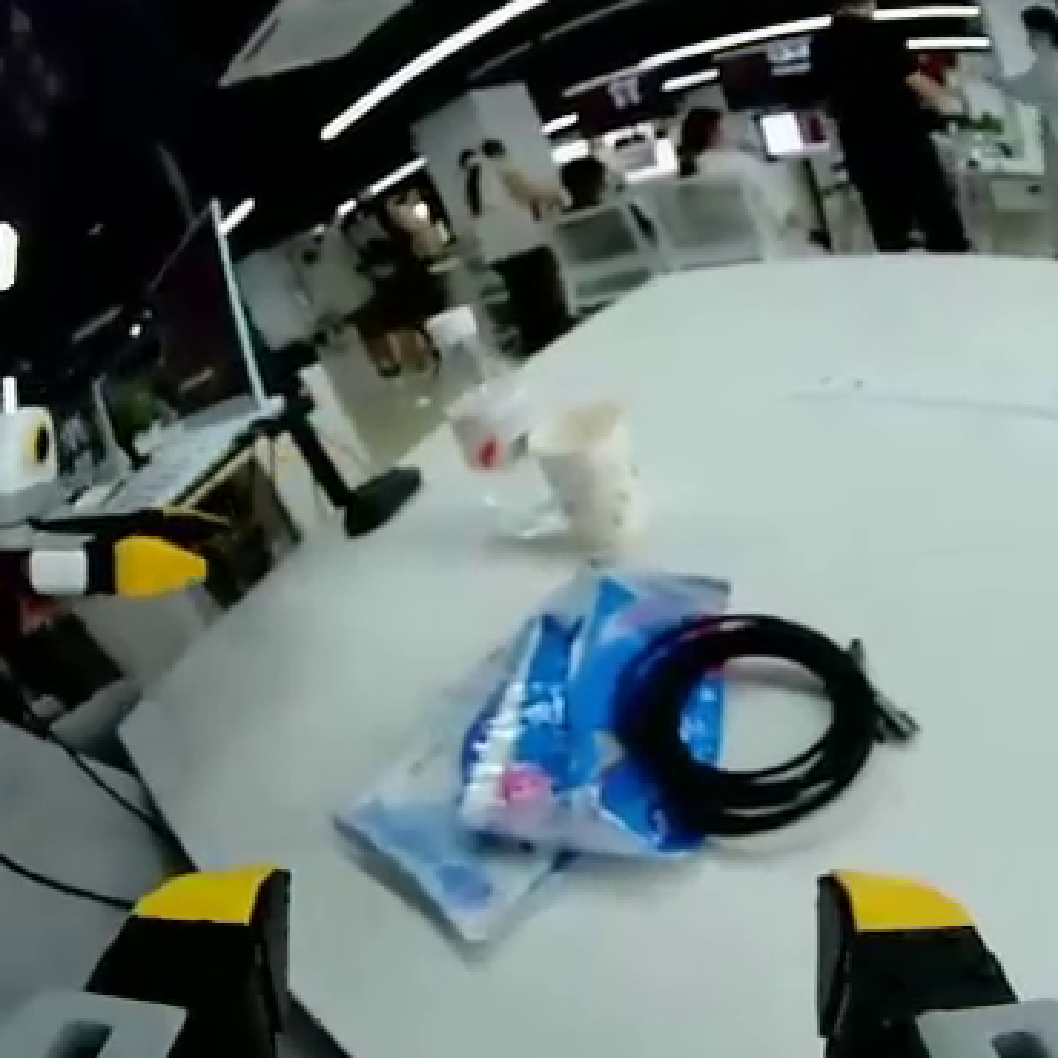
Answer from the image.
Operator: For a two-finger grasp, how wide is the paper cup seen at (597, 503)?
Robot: 5.2 centimeters.
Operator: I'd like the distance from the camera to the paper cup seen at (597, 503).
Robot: 39.1 centimeters.
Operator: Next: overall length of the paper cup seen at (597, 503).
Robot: 9.8 centimeters.
